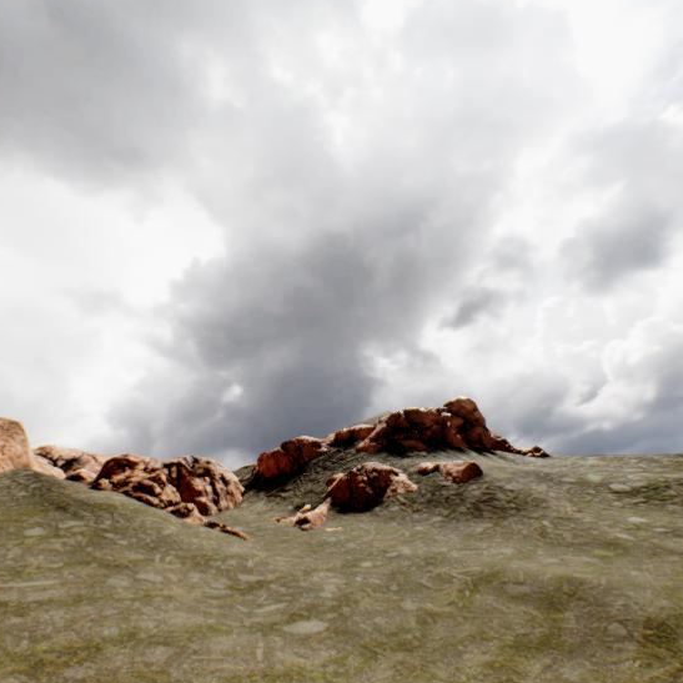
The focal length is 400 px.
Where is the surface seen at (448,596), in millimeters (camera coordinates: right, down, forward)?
(4254, 10153, 16079)

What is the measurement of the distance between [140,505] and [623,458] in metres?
46.6

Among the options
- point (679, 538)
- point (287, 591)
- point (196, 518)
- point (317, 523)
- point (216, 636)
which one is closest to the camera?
point (216, 636)

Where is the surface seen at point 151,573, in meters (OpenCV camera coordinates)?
(-7.66, 9.47, 16.47)

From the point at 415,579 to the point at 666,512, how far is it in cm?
1774

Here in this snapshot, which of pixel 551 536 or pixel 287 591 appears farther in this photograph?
pixel 551 536

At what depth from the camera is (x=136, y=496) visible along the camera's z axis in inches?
1063

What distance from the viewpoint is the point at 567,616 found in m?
13.7

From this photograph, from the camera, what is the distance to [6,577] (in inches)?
561

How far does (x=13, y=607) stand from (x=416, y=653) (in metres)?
12.2

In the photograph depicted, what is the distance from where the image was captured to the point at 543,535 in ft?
72.2

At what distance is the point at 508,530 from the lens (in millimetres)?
23353

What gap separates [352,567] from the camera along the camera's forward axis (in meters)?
19.7

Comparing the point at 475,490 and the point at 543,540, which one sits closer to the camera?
the point at 543,540

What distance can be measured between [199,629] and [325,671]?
13.7 ft

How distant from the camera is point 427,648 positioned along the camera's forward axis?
12599mm

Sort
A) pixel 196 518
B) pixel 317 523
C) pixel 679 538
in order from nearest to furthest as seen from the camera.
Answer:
pixel 679 538, pixel 196 518, pixel 317 523

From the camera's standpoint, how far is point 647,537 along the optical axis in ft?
68.2

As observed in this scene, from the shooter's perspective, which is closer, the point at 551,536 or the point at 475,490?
the point at 551,536

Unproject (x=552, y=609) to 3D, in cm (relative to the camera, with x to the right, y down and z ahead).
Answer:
(736, 943, 1417)

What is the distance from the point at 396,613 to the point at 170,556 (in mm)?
10476

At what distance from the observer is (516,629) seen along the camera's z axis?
13356 millimetres

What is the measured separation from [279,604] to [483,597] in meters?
7.84
